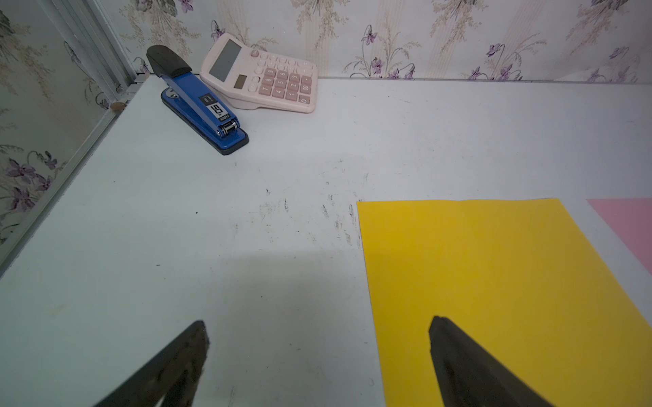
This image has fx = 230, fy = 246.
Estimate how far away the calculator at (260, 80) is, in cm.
28.7
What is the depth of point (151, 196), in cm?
22.5
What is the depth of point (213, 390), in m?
0.143
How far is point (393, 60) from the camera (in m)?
0.388
